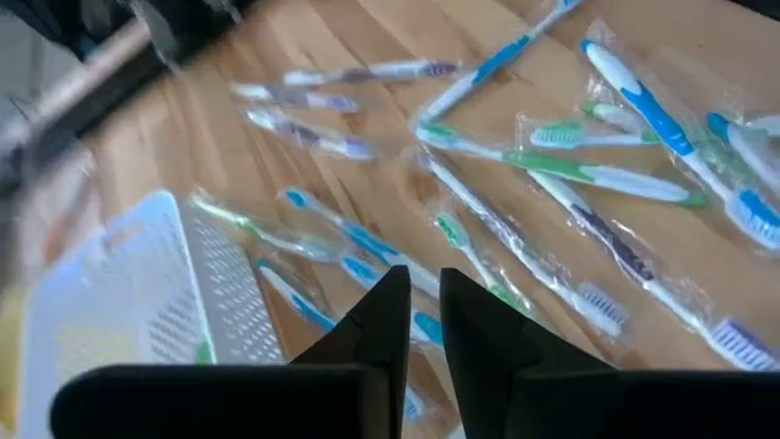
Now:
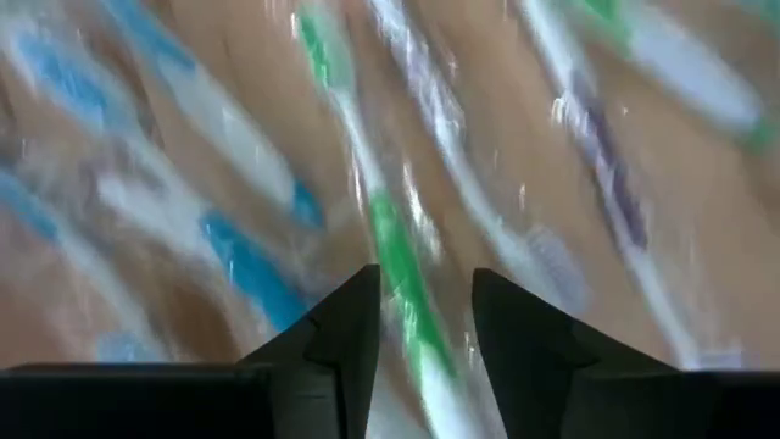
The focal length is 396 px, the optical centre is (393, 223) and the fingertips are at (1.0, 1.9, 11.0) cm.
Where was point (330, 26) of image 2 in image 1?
[452, 219]
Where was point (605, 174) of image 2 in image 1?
[607, 242]
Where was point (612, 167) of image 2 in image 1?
[612, 240]
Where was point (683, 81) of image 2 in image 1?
[631, 190]
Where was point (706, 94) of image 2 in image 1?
[648, 192]
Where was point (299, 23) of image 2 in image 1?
[438, 223]
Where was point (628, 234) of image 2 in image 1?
[638, 274]
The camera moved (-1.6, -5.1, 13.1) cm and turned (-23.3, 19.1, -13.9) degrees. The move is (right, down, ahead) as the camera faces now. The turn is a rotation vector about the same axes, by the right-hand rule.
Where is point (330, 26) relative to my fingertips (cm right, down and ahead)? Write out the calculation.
Match in image 1: (452, 219)
Lens distortion: small
Corrected for the turn = (452, 219) rotated by (23.3, -19.1, 13.9) degrees = (338, 47)
Shift in y = 47 - 26 = 21 px
Pixels from centre = 47 - 223 = -176 px
Depth = (focal length · move down - pixels from centre · move ahead) / shift = (396 · (-5.1) - (-176) · 13.1) / 21 = (-2019.6 - (-2305.6)) / 21 = 286 / 21 = 13.6 cm
Right of the camera = (x - centre x) · depth / focal length = (330 - 393) · 13.6 / 396 = -2.2 cm
Down from the camera = (y - centre y) · depth / focal length = (26 - 223) · 13.6 / 396 = -6.8 cm
Offset = (right, down, depth) - fingertips = (-2.2, -6.8, 13.6) - (1.0, 1.9, 11.0) = (-3.2, -8.7, 2.6) cm
Between the fingers? no
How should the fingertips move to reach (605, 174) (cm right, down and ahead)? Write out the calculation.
Match in image 1: (607, 242)
Lens distortion: small
Corrected for the turn = (607, 242) rotated by (23.3, -19.1, 13.9) degrees = (472, 116)
Shift in x = 472 - 605 = -133 px
Pixels from centre = 472 - 393 = 79 px
Depth = (focal length · move right - pixels from centre · move ahead) / shift = (396 · (-1.6) - 79 · 13.1) / (-133) = (-633.6 - 1034.9) / (-133) = -1668.5 / (-133) = 12.5 cm
Right of the camera = (x - centre x) · depth / focal length = (605 - 393) · 12.5 / 396 = 6.7 cm
Down from the camera = (y - centre y) · depth / focal length = (174 - 223) · 12.5 / 396 = -1.5 cm
Offset = (right, down, depth) - fingertips = (6.7, -1.5, 12.5) - (1.0, 1.9, 11.0) = (5.7, -3.4, 1.5) cm
Between the fingers? no
